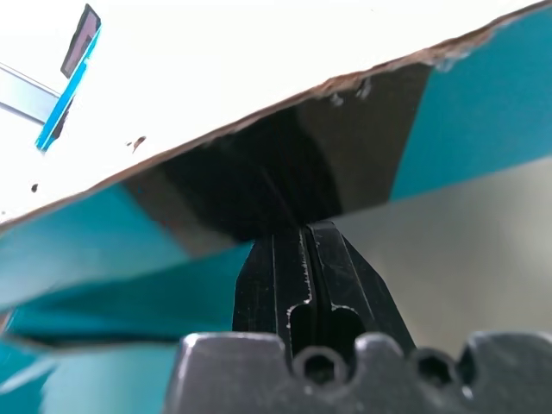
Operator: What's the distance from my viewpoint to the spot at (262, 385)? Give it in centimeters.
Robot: ~4.4 centimeters
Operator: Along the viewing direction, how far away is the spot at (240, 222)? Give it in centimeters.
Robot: ~7.2 centimeters
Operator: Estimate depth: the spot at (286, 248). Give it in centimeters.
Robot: ~7.1 centimeters
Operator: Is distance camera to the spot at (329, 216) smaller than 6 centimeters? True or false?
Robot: false
